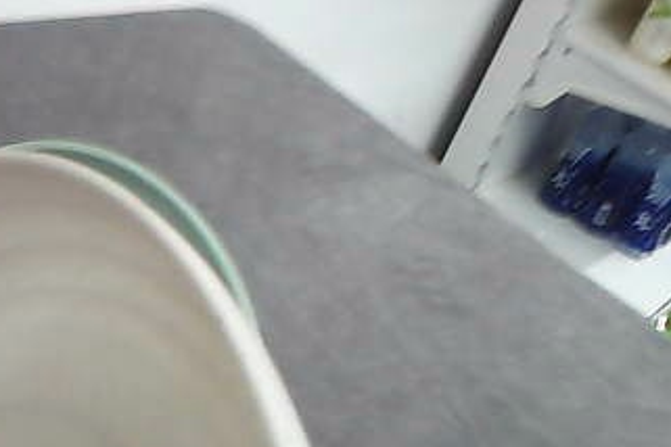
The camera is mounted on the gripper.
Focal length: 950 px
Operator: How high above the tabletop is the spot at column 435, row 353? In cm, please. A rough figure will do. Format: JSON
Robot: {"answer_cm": 0}
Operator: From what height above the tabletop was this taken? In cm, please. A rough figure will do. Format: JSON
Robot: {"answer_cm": 37}
